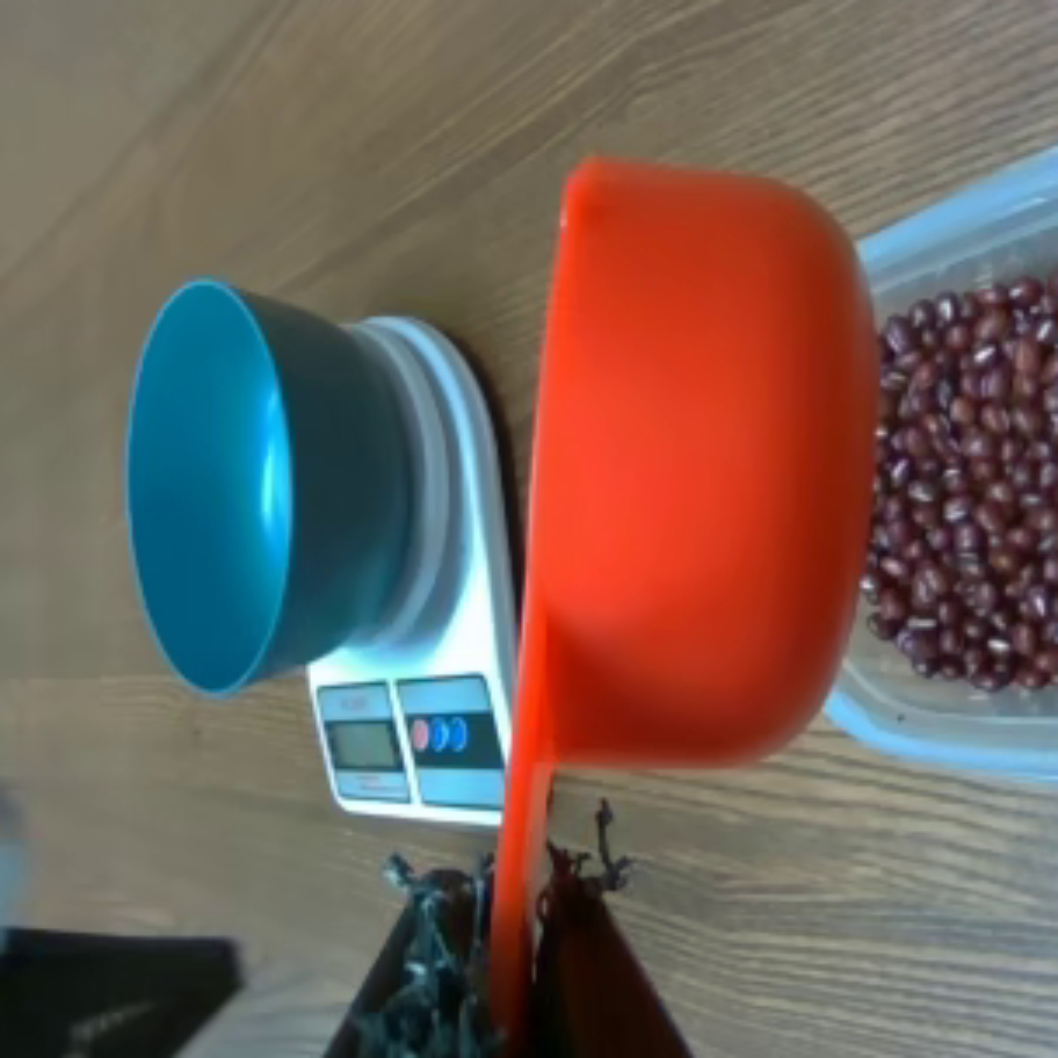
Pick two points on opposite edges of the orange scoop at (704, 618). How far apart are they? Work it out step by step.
Actual size ~ 2.6 cm
Edge pixels: (527, 602), (845, 631)
Apparent size = sqrt((845 - 527)**2 + (631 - 602)**2) = 319 px
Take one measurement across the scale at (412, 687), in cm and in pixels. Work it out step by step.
Actual size ~ 21.3 cm
Edge pixels: (402, 814), (430, 328)
Apparent size = sqrt((430 - 402)**2 + (814 - 328)**2) = 487 px
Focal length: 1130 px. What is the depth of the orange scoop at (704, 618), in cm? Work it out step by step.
Depth = focal length * actual size / apparent size = 1130 * 2.6 / 319 = 9.2 cm
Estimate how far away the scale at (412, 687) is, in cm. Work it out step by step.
Depth = focal length * actual size / apparent size = 1130 * 21.3 / 487 = 49.4 cm
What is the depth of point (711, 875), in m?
0.382
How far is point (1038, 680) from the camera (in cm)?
25.1
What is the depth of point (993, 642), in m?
0.257
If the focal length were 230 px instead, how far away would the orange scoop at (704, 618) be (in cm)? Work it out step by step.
Depth = focal length * actual size / apparent size = 230 * 2.6 / 319 = 1.9 cm
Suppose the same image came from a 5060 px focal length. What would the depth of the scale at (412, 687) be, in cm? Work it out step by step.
Depth = focal length * actual size / apparent size = 5060 * 21.3 / 487 = 221.3 cm
